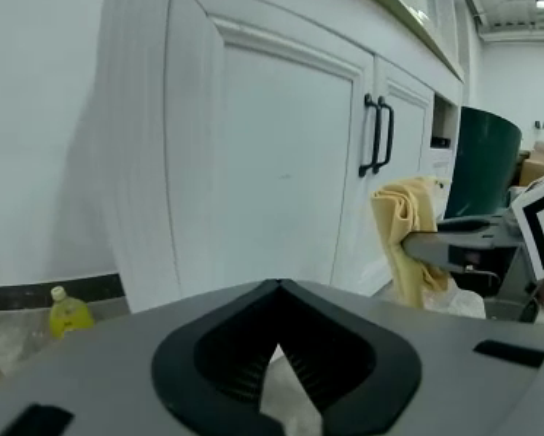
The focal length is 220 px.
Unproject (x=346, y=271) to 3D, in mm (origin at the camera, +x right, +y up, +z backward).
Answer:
(134, -101, -397)

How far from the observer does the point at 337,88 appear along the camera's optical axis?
23.9 centimetres

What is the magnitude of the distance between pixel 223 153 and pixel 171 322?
149mm

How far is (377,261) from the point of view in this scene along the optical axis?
465 mm

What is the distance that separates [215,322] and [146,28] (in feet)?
0.626

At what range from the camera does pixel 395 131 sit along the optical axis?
349 mm

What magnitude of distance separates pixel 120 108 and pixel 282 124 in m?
0.151

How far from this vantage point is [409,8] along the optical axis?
22.8 centimetres

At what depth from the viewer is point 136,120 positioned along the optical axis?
0.137 metres

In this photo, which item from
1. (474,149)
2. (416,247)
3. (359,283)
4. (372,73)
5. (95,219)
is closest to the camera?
(416,247)

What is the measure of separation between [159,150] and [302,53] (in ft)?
0.583

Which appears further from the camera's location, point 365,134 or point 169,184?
point 365,134

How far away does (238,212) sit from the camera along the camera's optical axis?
0.223 metres

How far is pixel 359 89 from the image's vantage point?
10.23 inches

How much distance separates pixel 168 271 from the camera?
0.198 m

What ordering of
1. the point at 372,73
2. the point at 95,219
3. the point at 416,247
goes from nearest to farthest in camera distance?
the point at 416,247
the point at 372,73
the point at 95,219

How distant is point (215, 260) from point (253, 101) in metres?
0.163

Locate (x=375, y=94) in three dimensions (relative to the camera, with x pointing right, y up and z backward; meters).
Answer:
(0.161, 0.184, -0.281)

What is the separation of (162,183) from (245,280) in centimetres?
15.2

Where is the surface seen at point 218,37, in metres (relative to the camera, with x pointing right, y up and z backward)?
(-0.047, 0.149, -0.142)

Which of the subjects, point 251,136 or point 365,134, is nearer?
point 251,136

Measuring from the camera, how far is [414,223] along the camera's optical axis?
0.212 meters
